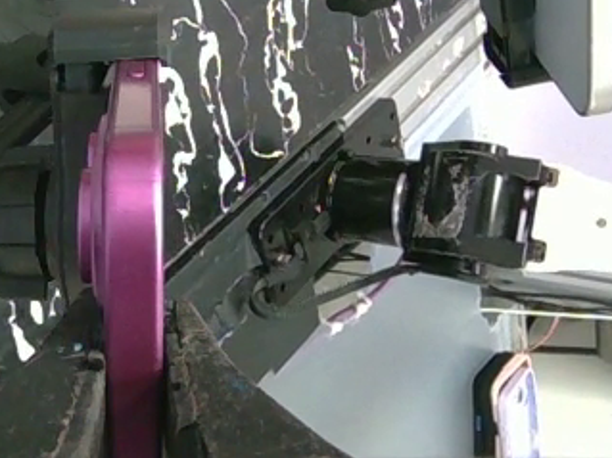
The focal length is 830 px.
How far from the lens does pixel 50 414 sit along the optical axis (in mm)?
85

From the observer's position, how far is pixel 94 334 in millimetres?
112

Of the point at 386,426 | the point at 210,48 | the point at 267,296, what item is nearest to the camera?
the point at 210,48

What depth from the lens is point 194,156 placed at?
1.619 ft

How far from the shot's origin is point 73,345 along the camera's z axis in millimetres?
108

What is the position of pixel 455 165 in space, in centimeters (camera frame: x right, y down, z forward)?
(9.0, -4.0, 54.5)

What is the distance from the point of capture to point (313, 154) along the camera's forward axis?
0.595 metres

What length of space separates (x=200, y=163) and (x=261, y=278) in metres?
0.102

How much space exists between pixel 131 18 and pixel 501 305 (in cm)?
81.0

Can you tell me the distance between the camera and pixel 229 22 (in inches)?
19.93

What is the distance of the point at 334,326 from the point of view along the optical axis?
66.4 centimetres

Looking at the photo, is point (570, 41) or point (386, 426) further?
point (386, 426)

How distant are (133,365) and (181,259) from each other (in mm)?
402

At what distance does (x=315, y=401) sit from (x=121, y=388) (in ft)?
1.851

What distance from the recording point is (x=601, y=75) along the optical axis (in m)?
0.225

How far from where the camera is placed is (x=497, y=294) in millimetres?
926

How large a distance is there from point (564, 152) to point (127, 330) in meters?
0.798

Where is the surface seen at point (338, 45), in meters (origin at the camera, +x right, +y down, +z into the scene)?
(0.021, -0.135, 0.618)

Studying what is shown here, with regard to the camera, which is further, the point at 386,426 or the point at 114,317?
the point at 386,426

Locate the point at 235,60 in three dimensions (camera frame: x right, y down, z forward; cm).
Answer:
(-4.5, -10.5, 51.4)

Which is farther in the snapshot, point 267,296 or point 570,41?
point 267,296

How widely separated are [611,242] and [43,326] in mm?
339

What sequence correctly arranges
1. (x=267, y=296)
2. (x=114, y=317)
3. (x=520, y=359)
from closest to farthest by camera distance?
(x=114, y=317), (x=267, y=296), (x=520, y=359)
